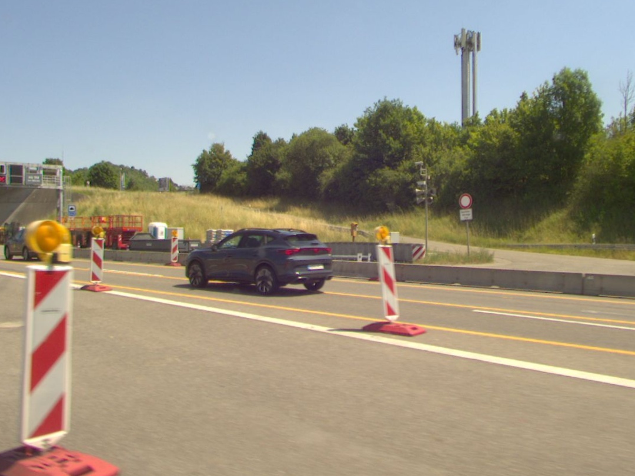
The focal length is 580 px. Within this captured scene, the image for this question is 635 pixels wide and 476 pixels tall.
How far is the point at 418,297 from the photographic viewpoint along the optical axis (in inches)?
531

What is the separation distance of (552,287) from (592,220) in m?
25.4

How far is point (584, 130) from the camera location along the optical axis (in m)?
41.5

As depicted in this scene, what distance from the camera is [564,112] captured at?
4167 centimetres

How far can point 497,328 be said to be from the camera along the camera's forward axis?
883 cm

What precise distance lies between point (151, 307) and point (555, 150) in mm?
38359

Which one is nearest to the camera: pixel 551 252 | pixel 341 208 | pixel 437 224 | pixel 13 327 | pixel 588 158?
pixel 13 327

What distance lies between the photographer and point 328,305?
11.6 m

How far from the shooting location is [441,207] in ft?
166

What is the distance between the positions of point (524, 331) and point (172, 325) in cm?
538

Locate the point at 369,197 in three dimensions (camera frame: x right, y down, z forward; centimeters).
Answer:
(524, -390, 5733)

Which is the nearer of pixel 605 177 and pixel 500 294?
pixel 500 294

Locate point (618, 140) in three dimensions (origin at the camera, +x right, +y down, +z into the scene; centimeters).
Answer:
(2020, -625, 3772)

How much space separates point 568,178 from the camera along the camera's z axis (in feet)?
140

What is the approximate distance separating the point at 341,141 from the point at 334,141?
2.56 metres

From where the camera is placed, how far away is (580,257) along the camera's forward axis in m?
32.6

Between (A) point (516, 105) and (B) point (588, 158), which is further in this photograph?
(A) point (516, 105)

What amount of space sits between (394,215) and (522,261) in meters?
22.9

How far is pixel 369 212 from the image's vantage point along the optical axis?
57582mm

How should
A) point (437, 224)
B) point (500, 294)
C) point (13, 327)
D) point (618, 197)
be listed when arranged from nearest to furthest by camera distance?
1. point (13, 327)
2. point (500, 294)
3. point (618, 197)
4. point (437, 224)

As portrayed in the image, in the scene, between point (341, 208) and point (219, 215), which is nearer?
point (219, 215)

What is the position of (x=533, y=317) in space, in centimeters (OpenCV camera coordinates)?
(385, 135, 1015)

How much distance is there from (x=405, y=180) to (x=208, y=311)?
1753 inches
